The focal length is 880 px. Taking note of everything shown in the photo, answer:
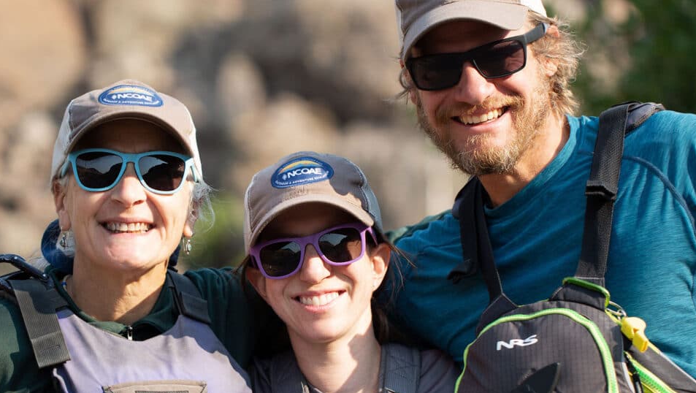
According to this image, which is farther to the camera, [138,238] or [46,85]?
[46,85]

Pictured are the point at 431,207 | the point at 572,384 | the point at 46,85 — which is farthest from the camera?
the point at 46,85

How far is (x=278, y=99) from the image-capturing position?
21919 millimetres

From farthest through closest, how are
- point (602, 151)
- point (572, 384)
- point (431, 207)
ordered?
point (431, 207) > point (602, 151) > point (572, 384)

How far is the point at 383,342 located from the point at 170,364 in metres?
0.88

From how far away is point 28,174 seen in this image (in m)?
23.0

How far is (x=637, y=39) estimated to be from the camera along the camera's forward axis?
22.2 feet

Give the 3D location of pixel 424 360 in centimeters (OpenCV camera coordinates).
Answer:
(30, 63, 338)

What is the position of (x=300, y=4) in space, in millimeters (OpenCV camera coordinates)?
(-1143, -4636, 21140)

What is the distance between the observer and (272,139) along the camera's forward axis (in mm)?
20844

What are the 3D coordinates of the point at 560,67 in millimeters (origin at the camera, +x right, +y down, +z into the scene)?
(869, -527, 3571)

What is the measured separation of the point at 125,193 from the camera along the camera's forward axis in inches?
122

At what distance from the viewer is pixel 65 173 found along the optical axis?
3247 millimetres

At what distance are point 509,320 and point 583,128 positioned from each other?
0.98 m

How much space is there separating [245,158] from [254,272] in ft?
56.5

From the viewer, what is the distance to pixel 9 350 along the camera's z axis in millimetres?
2903

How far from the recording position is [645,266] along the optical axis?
2954mm

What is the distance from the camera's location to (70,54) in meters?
25.0

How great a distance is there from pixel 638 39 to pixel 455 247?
3.95 meters

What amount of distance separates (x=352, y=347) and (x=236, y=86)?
1908 centimetres

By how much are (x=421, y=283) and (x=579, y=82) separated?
3225 millimetres

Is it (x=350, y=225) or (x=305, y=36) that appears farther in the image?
(x=305, y=36)
